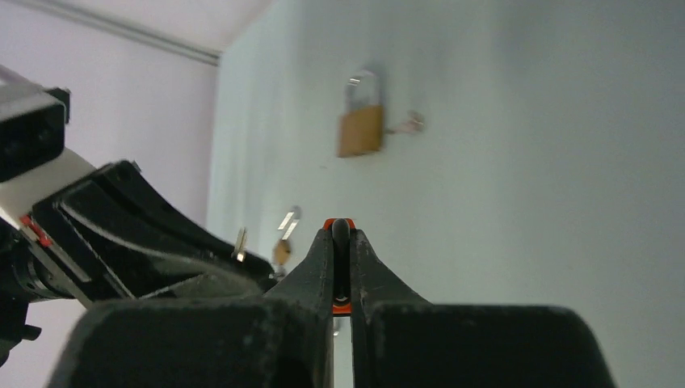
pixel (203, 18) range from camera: 72.9 cm
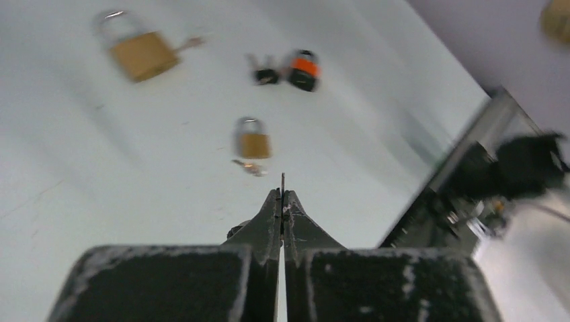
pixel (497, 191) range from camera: 43.9 cm
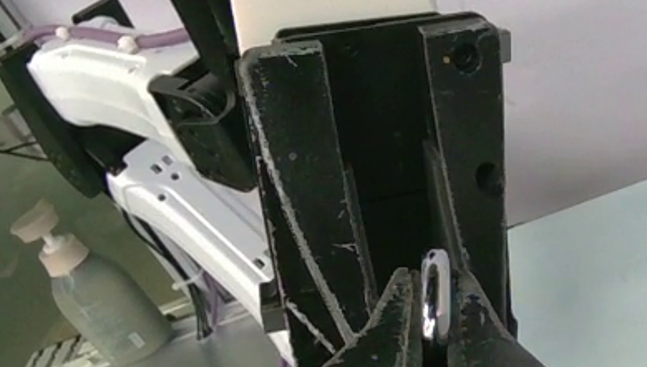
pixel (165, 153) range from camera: 55.5 cm
